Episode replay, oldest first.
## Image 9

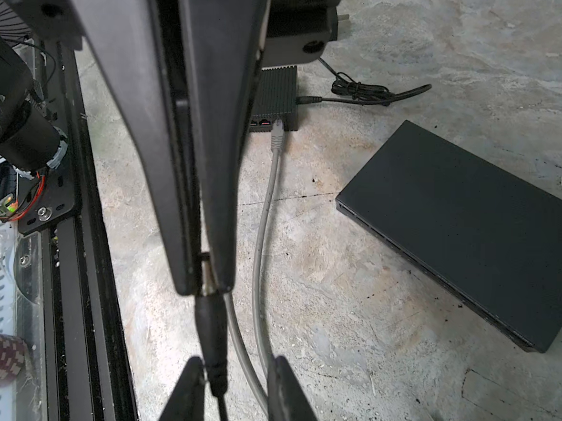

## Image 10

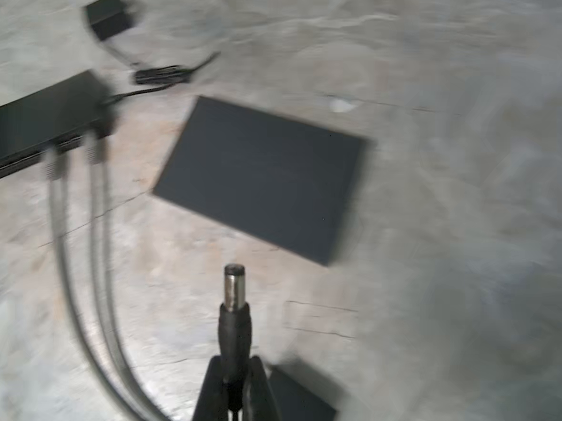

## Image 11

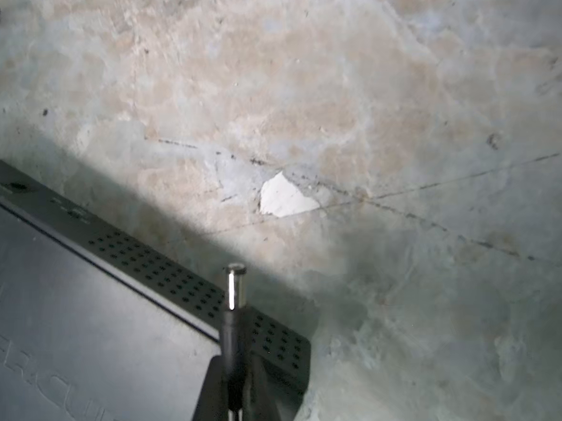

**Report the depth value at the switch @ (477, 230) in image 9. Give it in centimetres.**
26.6 centimeters.

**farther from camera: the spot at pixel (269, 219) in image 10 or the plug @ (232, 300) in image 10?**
The spot at pixel (269, 219) in image 10.

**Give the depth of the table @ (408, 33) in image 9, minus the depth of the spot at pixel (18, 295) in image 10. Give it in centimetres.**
12.6 centimeters.

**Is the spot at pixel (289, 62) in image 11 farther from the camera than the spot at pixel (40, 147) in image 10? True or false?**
False.

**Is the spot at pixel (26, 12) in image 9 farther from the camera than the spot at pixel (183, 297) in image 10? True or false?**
False.

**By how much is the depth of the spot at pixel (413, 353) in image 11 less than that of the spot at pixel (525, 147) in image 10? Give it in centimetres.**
16.9 centimeters.

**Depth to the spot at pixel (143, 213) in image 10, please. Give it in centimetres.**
29.0 centimeters.

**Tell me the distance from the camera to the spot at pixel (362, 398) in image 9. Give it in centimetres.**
24.7 centimeters.

